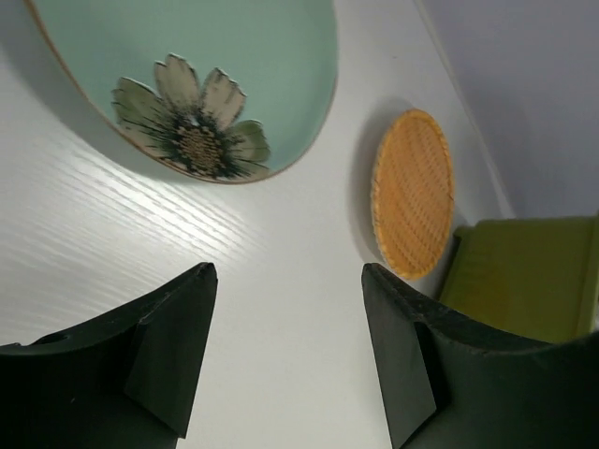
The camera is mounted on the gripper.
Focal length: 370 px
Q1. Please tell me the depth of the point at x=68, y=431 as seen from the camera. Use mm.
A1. Maybe 62 mm.

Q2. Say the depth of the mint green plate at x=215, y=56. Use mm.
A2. That's 219 mm.

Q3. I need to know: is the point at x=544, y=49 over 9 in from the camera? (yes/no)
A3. yes

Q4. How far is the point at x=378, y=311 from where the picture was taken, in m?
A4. Looks like 0.122 m.

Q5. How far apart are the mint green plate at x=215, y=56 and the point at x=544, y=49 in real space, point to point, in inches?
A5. It comes to 16.1 in.

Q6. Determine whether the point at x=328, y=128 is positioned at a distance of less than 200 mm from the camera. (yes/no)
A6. no

